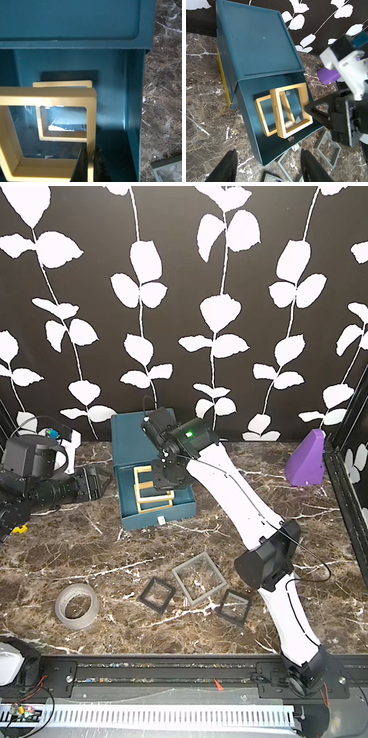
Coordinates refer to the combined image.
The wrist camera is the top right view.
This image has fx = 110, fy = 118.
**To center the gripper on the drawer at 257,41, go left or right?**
left

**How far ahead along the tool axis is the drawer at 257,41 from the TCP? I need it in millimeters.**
222 millimeters from the fingertips.

